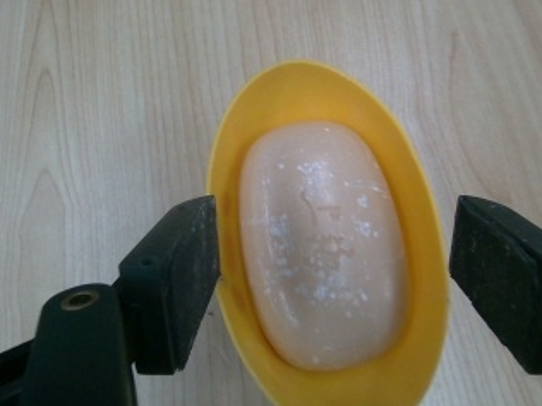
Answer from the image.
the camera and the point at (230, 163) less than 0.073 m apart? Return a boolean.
False
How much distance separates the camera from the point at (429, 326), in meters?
0.096 m
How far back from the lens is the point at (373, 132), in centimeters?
12.4 cm
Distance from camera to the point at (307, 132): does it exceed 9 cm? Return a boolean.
True
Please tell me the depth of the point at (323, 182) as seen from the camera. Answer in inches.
4.4 in
